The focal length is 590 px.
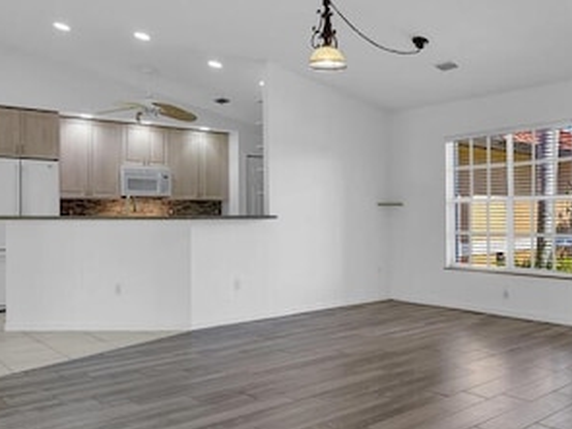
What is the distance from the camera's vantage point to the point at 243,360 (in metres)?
4.94

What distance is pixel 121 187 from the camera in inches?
349

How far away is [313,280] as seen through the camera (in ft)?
23.9

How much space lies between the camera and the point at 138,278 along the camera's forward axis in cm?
646

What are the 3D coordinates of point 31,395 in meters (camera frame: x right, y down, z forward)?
(-1.60, 1.18, 4.29)

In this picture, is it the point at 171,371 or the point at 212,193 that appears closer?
the point at 171,371

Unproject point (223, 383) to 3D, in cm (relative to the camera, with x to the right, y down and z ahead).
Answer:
(-39, 118, 428)

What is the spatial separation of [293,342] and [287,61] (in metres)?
3.21

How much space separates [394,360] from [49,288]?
381cm

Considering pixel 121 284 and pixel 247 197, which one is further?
pixel 247 197

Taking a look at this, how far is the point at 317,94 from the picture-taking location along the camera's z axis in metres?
7.31

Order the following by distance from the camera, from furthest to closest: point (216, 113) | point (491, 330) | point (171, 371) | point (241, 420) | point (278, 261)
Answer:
point (216, 113)
point (278, 261)
point (491, 330)
point (171, 371)
point (241, 420)

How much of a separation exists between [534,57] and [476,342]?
9.12 feet

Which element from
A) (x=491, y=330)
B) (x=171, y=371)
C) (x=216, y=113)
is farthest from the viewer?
(x=216, y=113)

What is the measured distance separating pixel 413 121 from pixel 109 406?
5.22m

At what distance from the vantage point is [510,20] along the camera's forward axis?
473 centimetres

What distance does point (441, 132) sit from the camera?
23.7 ft

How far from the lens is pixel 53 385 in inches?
177

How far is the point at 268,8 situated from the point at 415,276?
12.7ft

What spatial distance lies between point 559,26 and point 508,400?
315cm

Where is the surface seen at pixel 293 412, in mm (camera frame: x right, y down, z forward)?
(71, 1170, 3544)

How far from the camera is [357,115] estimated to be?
7.69 metres

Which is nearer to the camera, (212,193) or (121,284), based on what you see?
(121,284)
